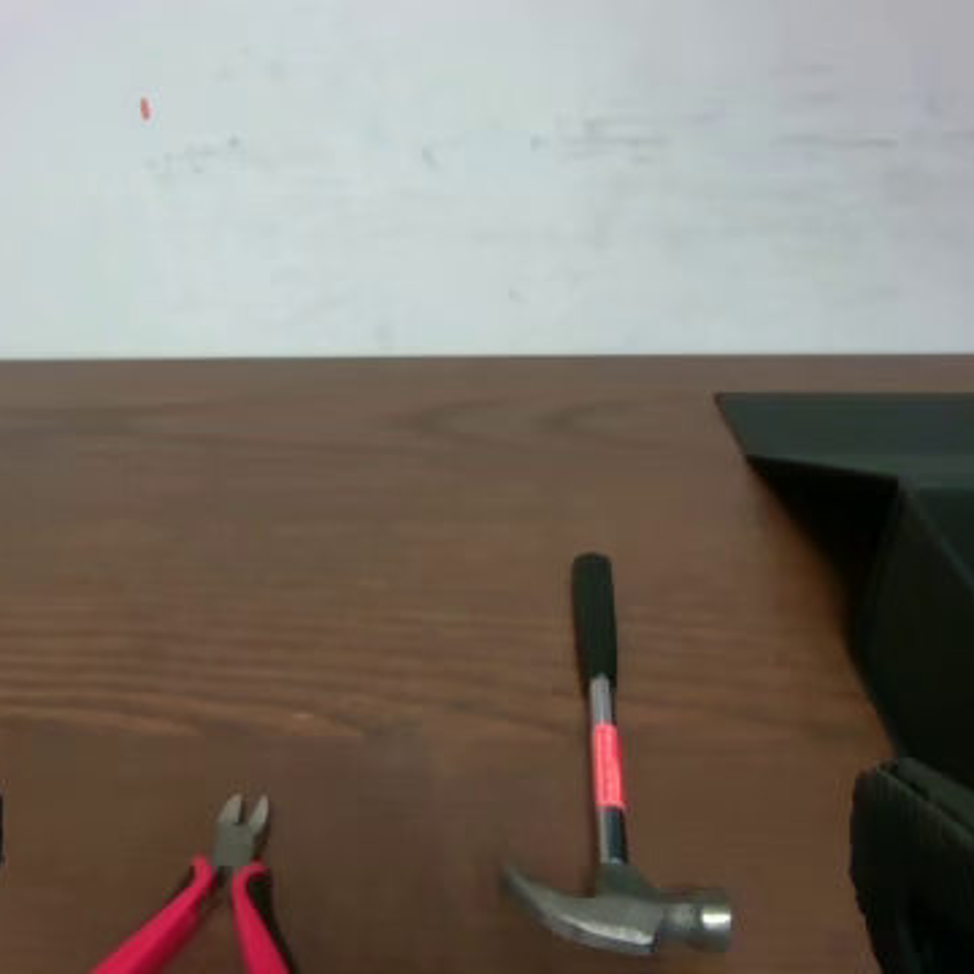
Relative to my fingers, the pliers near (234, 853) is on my left.
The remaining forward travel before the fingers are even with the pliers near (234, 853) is 122 millimetres.
